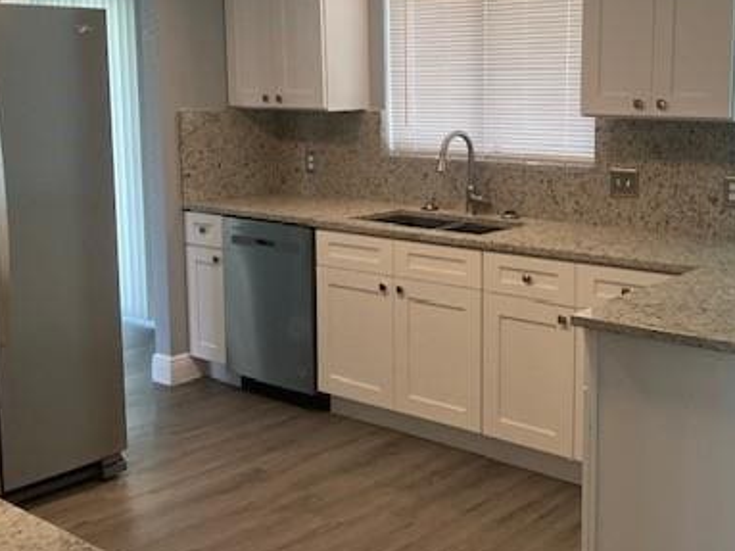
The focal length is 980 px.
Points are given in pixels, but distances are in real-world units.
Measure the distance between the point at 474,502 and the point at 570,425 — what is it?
455 mm

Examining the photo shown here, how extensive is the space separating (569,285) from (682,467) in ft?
3.88

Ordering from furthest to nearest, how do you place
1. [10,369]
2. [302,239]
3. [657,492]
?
[302,239]
[10,369]
[657,492]

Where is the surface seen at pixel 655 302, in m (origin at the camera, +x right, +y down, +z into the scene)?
(0.78, 0.07, 2.65)

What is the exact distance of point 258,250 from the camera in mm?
4683

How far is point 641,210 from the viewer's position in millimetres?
4014

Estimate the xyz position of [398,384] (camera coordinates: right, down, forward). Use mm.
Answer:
(135, 469, 4260)

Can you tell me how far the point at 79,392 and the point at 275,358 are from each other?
44.5 inches

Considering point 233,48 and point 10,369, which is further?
point 233,48

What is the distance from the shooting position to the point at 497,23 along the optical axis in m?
4.42

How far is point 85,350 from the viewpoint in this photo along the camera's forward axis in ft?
12.5

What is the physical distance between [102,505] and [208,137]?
6.80ft

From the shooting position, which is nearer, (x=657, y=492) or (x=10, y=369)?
(x=657, y=492)

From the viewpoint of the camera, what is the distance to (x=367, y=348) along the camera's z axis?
14.3 ft

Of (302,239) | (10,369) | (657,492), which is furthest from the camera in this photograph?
(302,239)

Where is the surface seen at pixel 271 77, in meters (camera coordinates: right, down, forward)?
(-0.48, -1.00, 4.93)

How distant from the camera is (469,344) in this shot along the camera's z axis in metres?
3.96

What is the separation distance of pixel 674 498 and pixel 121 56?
14.9 ft

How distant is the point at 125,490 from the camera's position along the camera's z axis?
3.85 metres

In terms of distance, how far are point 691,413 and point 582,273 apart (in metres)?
1.13

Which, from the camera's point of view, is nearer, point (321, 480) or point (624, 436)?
point (624, 436)

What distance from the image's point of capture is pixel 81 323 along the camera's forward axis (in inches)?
149

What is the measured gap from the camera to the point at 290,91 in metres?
4.87
